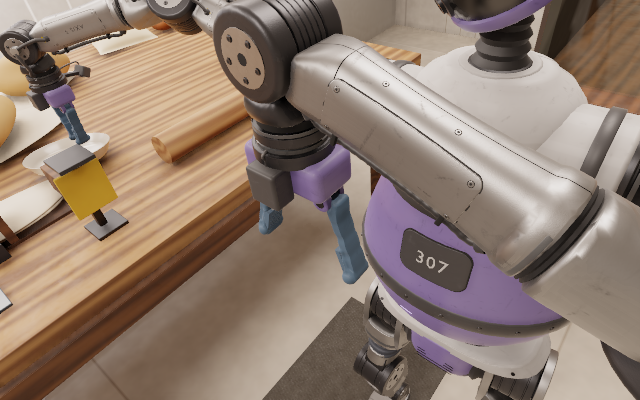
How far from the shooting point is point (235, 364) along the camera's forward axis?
1.708m

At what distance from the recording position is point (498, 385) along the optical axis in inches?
37.17

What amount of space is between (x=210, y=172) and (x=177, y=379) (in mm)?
977

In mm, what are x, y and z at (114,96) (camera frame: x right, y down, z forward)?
(-795, -401, 1619)

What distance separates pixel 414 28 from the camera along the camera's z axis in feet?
14.029

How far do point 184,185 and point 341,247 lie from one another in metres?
0.871

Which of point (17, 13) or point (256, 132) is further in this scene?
point (17, 13)

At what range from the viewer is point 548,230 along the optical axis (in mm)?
206

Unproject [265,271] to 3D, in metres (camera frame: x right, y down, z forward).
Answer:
(-0.268, 0.352, 2.060)

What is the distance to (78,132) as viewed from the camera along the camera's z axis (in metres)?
0.912

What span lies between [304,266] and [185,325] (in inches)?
23.83

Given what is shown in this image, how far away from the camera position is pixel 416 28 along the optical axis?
14.012 ft

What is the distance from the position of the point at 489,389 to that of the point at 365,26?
12.100 feet

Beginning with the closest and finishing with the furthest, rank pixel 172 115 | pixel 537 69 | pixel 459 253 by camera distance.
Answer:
pixel 537 69 < pixel 459 253 < pixel 172 115

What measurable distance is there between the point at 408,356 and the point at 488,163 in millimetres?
1599

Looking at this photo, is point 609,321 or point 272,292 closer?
point 609,321

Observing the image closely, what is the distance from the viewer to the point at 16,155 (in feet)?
4.442

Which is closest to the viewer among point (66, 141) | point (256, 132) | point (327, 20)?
point (327, 20)

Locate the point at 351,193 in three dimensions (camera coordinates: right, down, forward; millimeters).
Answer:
(184, -38, 2440)

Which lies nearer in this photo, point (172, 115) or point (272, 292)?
point (172, 115)

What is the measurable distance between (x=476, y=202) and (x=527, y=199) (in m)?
0.026

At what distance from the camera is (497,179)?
0.218m

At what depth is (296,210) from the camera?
237.3 cm
